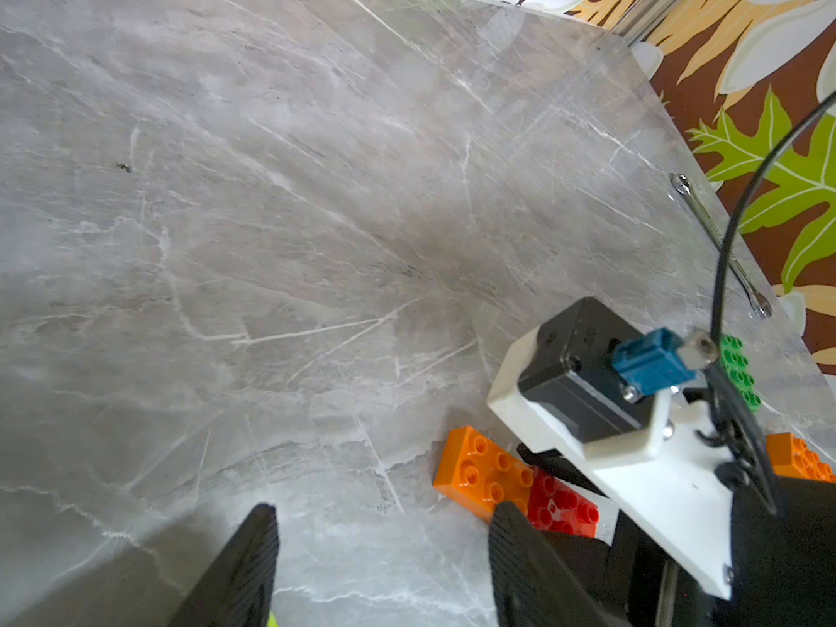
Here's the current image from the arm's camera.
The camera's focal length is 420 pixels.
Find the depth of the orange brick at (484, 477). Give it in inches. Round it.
The depth is 9 in.
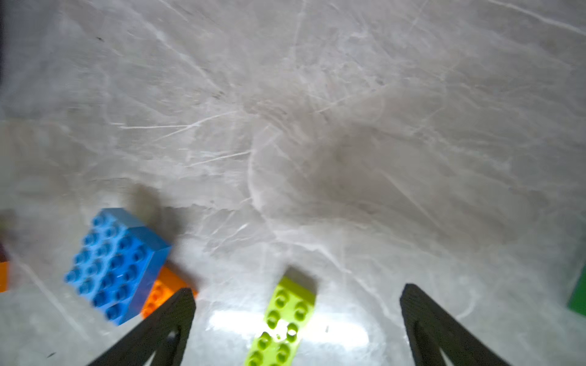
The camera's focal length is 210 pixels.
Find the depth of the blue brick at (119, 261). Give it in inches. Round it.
The depth is 6 in.
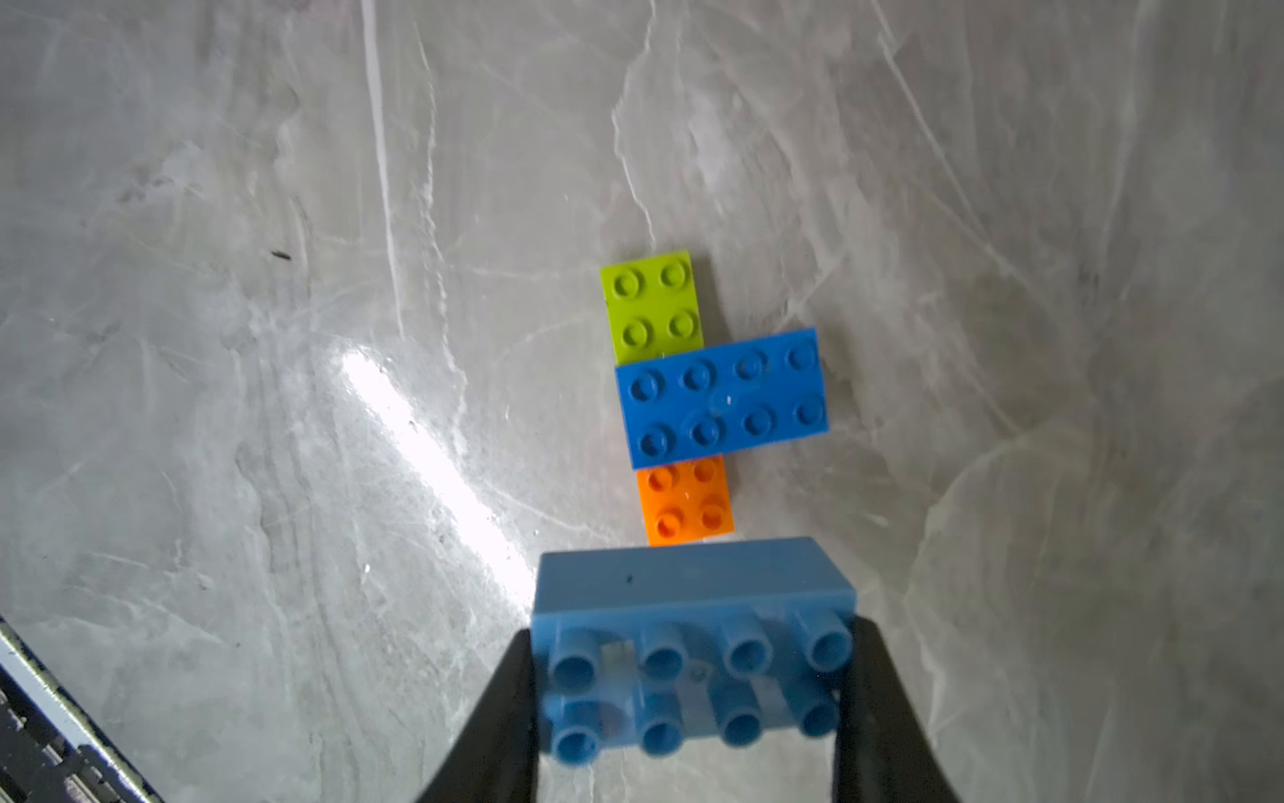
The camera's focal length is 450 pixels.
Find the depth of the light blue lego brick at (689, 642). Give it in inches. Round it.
The depth is 3 in.
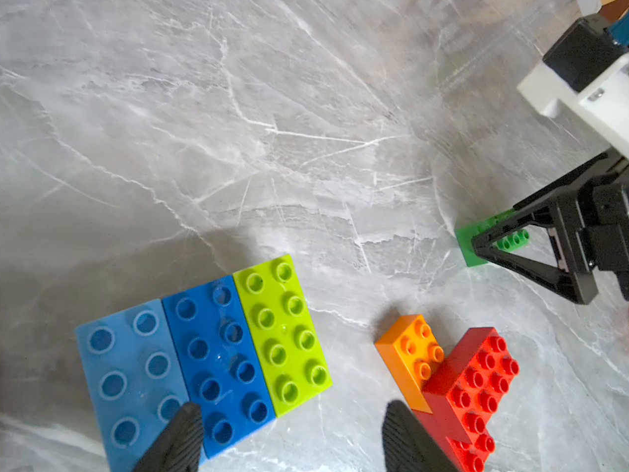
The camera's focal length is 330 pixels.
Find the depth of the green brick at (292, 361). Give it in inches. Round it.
The depth is 6 in.
